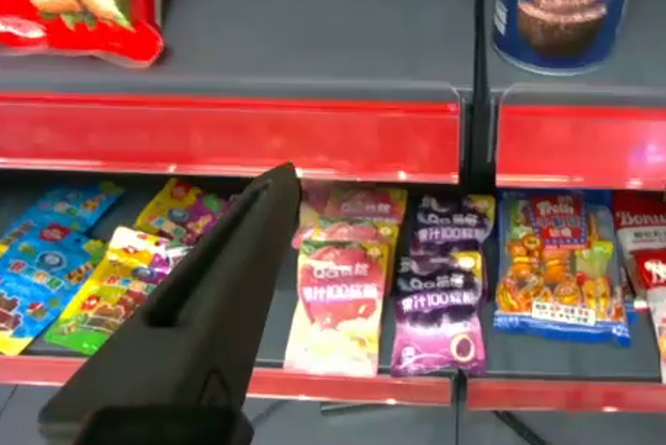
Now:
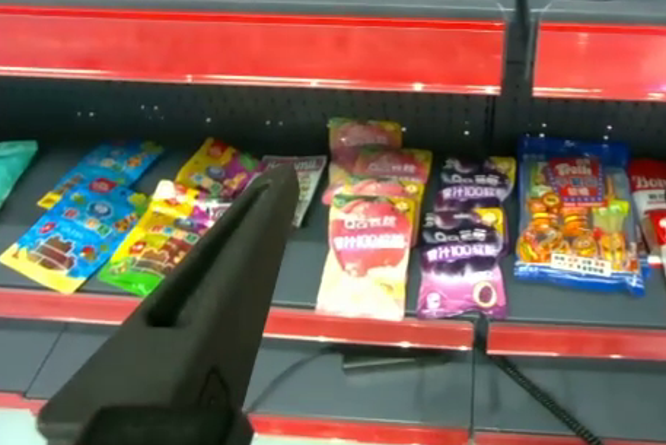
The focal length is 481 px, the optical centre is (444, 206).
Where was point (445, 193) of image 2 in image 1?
[421, 235]
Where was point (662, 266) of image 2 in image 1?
[649, 311]
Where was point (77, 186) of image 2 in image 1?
[27, 234]
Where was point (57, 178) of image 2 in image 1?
[5, 226]
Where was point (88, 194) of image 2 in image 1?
[38, 244]
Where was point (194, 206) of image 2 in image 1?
[154, 253]
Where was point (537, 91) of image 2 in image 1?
[500, 176]
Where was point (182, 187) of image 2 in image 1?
[142, 233]
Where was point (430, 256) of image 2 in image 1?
[405, 305]
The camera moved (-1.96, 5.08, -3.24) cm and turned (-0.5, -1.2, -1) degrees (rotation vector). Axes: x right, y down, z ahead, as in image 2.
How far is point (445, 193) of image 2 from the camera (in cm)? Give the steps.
In image 1: (421, 235)
Lens distortion: small
With the camera's turn undone = (421, 235) rotated by (0.5, 1.2, 1) degrees = (431, 230)
Disparity in y = 230 - 193 = 37 px
Pixels from centre = 230 - 206 = 24 px
Depth = (focal length * move down - pixels from centre * move ahead) / disparity = (481 * 5.08 - 24 * (-3.24)) / 37 = (2443.48 - (-77.76)) / 37 = 2521.24 / 37 = 68.1 cm
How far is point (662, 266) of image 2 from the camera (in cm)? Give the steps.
In image 1: (649, 311)
Lens distortion: small
With the camera's turn undone = (649, 311) rotated by (0.5, 1.2, 1) degrees = (659, 311)
Disparity in y = 311 - 266 = 45 px
Pixels from centre = 311 - 206 = 105 px
Depth = (focal length * move down - pixels from centre * move ahead) / disparity = (481 * 5.08 - 105 * (-3.24)) / 45 = (2443.48 - (-340.2)) / 45 = 2783.68 / 45 = 61.9 cm
